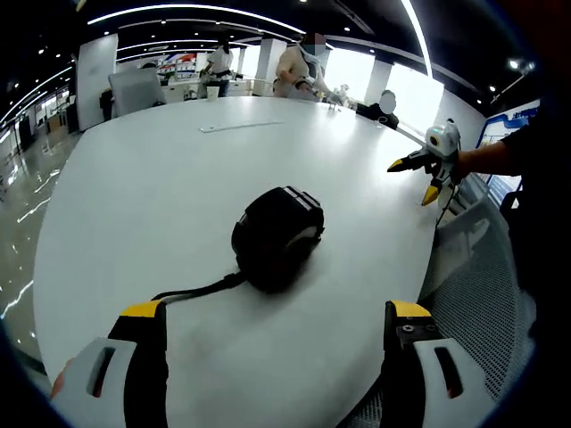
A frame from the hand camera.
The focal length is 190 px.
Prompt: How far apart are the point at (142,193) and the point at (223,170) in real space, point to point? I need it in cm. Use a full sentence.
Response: The point at (223,170) lies at a distance from the point at (142,193) of about 15.3 cm.

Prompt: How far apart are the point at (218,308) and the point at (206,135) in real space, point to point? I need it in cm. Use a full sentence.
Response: The point at (206,135) lies at a distance from the point at (218,308) of about 44.6 cm.

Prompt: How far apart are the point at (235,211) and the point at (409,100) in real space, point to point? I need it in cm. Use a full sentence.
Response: The point at (409,100) lies at a distance from the point at (235,211) of about 512.8 cm.

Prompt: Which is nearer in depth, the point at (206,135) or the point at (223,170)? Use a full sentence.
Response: Between the point at (223,170) and the point at (206,135), the nearer to the camera turns out to be the point at (223,170).

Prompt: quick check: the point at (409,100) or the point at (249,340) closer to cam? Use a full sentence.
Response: Of the point at (409,100) and the point at (249,340), nearest the camera position is the point at (249,340).

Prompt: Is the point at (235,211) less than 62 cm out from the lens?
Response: Yep.

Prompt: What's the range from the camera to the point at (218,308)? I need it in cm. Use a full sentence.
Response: As far as I can tell, the point at (218,308) is 15.5 cm from the camera.

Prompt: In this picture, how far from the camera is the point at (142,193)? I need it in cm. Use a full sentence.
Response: Along the camera's viewing axis, the point at (142,193) is 24.2 cm out.

